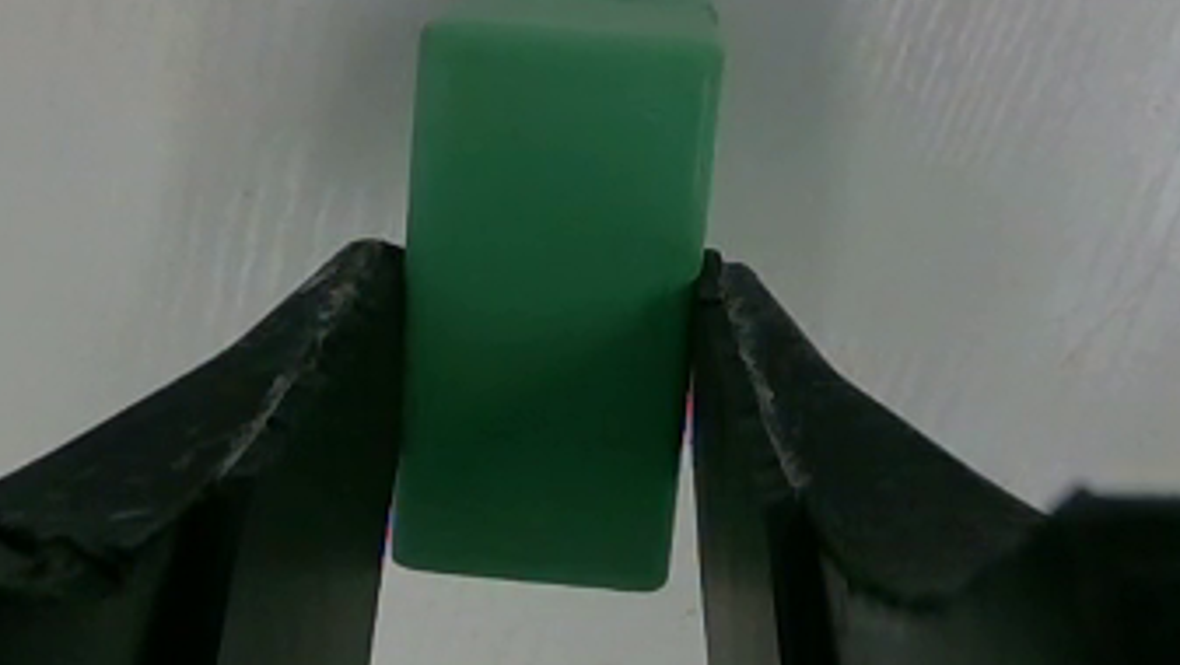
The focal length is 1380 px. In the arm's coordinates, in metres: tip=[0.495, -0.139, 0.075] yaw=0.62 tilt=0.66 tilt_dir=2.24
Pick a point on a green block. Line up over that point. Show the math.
Green block: at (558, 281)
Going straight down, the gripper lands at: (546, 289)
Gap right in the image ≈ 0.003 m
Gap up in the image ≈ 0.004 m
Image right, in the arm's axes = (cos(yaw), sin(yaw)) = (cos(0.62), sin(0.62)) = (0.814, 0.581)
Image up, in the arm's axes = (-sin(yaw), cos(yaw)) = (-0.581, 0.814)
Move = gap right * image right + gap up * image up = 0.003 * (0.814, 0.581) + 0.004 * (-0.581, 0.814) = (0.000, 0.005) m
New position = tip + move = (0.495, -0.139) + (0.000, 0.005) = (0.495, -0.134) m
Length of the move = sqrt(0.000^2 + 0.005^2) = 0.005 m
Lined up before moving (within 0.02 m)? 0.005 < 0.02, so yes
